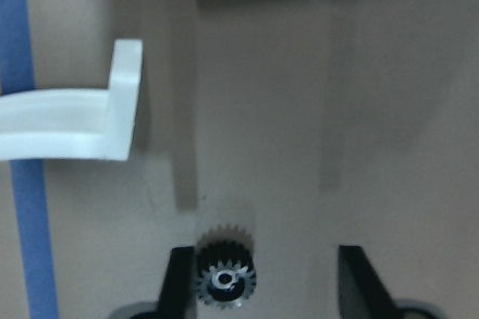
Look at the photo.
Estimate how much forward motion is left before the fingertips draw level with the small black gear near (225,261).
13 mm
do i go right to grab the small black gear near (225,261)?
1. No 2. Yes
1
